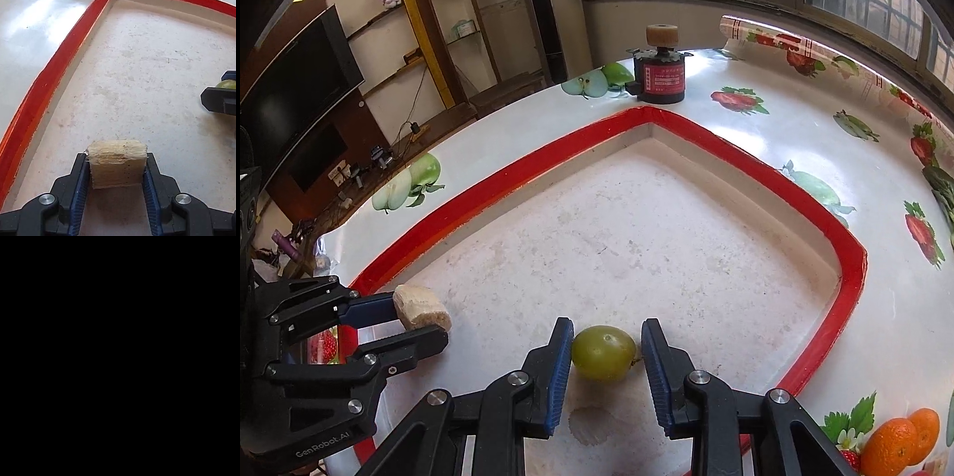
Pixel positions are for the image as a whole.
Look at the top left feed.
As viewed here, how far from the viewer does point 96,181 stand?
4.29 inches

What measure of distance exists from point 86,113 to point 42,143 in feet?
0.126

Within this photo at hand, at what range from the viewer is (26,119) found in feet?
0.394

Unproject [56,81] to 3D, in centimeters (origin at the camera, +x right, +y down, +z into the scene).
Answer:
(-4.5, -2.6, 14.6)

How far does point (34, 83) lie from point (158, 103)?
92 millimetres

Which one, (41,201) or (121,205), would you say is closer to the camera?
(41,201)

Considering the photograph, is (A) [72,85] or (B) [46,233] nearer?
(B) [46,233]

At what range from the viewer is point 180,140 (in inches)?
5.70

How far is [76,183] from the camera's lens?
94 millimetres

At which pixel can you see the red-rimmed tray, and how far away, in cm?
(57, 66), 14.5 cm

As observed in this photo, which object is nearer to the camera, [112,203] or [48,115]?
[112,203]

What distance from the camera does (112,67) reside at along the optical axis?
176 mm

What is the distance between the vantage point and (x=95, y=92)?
0.162 m

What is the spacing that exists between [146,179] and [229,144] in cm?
8.4

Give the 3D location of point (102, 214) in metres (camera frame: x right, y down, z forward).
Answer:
(-0.009, 0.058, 0.116)

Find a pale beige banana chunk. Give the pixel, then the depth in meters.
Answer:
[117, 162], 0.103 meters

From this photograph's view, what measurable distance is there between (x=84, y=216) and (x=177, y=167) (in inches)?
2.66

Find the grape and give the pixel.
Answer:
(229, 85)

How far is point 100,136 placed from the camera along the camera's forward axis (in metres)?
0.142

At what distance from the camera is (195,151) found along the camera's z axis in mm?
141
